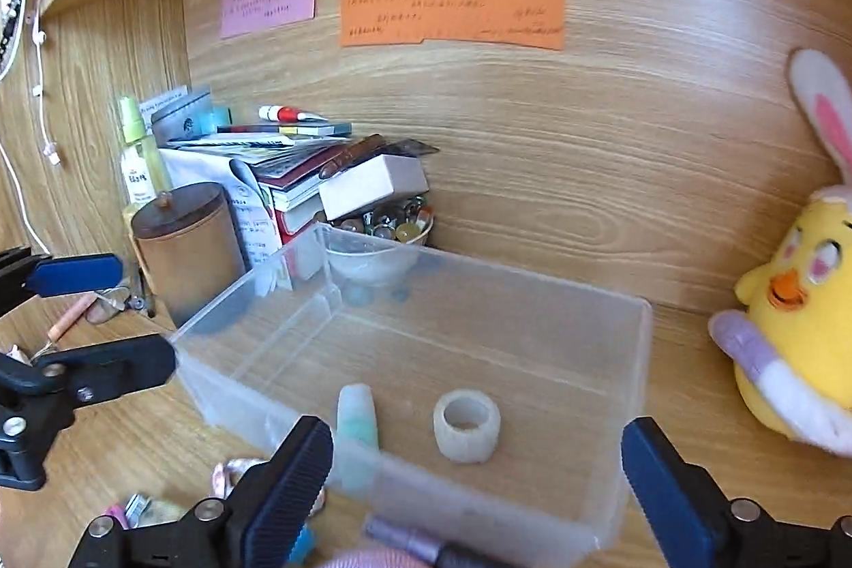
When the yellow plush chick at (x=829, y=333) is moved to the white tape roll, does it go right or left in the photo?
=> Left.
In the robot's view, is the white tape roll wider than 7 centimetres? Reply YES or NO.
=> NO.
